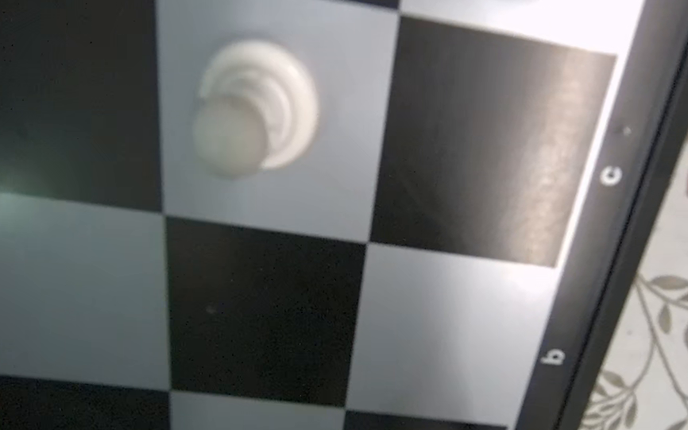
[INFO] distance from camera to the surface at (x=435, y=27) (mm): 75
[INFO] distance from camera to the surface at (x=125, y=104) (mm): 81
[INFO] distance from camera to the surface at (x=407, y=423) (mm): 97
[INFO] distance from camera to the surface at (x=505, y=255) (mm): 86
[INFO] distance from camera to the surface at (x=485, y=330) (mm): 90
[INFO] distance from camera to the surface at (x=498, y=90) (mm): 77
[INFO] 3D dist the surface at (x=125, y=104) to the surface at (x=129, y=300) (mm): 30
